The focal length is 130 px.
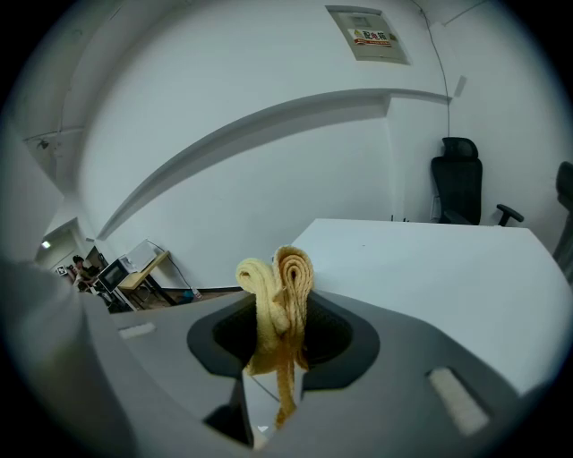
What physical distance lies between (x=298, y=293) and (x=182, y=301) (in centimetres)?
235.6

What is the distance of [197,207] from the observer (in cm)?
107.2

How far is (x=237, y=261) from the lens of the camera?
51.30 inches

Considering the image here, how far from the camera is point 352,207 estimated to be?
3.223 feet

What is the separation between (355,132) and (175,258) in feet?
7.231

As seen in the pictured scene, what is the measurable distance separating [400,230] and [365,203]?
0.899 m

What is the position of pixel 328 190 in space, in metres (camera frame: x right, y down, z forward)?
(0.303, -0.260, 0.940)

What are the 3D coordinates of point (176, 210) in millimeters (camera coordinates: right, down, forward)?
(-1052, -147, 1094)

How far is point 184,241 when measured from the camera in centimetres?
125.3

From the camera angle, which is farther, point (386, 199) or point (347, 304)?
point (386, 199)

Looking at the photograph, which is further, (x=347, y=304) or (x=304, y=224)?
(x=304, y=224)

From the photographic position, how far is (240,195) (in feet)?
3.286

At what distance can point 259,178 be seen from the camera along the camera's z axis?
939 millimetres

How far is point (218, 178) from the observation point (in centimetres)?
95.0

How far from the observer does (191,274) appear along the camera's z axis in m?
1.487

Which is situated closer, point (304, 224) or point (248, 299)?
point (248, 299)

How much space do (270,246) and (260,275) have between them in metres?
1.108

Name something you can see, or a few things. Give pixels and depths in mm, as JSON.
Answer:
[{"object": "cloth", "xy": [279, 296], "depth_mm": 89}]
